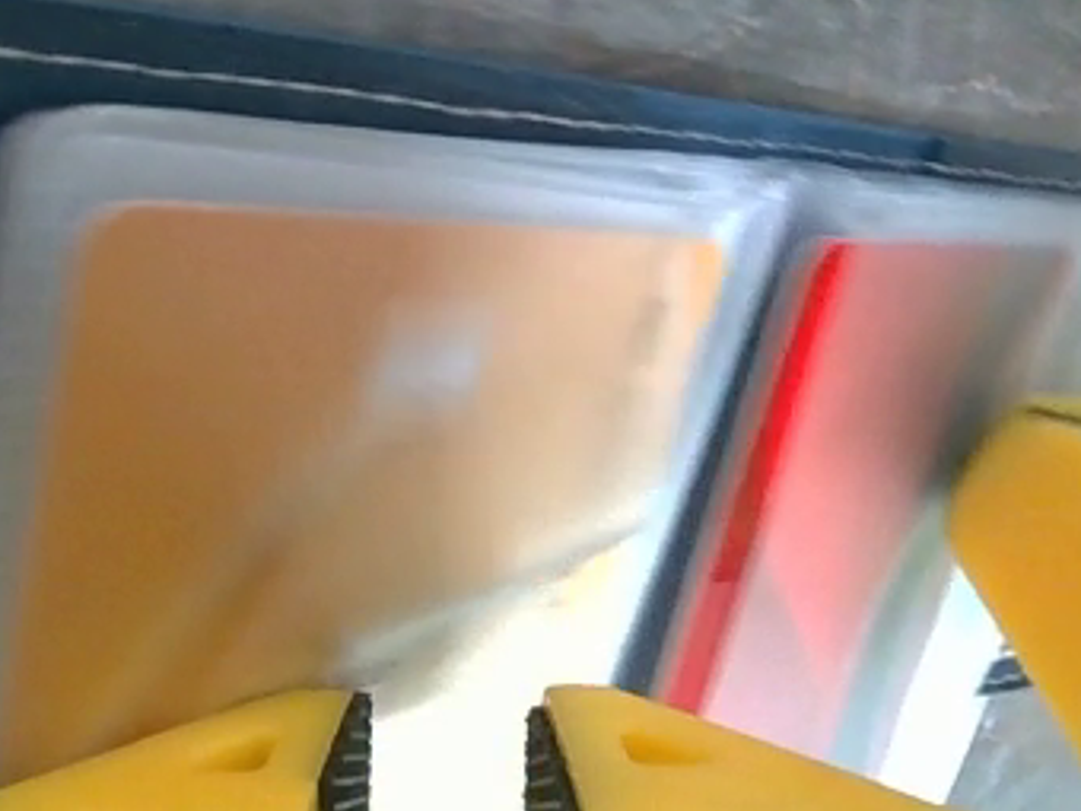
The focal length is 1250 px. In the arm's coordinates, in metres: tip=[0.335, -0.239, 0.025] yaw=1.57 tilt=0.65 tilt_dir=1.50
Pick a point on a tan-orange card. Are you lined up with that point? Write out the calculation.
Tan-orange card: pixel (348, 437)
Going straight down, the gripper lands at: (378, 674)
Gap right in the image: about -0.001 m
Gap up in the image: about 0.023 m
Image right, in the arm's axes = (cos(yaw), sin(yaw)) = (cos(1.57), sin(1.57)) = (0.001, 1.000)
Image up, in the arm's axes = (-sin(yaw), cos(yaw)) = (-1.000, 0.001)
Move = gap right * image right + gap up * image up = -0.001 * (0.001, 1.000) + 0.023 * (-1.000, 0.001) = (-0.023, -0.001) m
New position = tip + move = (0.335, -0.239) + (-0.023, -0.001) = (0.312, -0.240) m
Length of the move = sqrt((-0.023)^2 + (-0.001)^2) = 0.023 m
Lined up (within 0.02 m)? 0.023 >= 0.02, so no
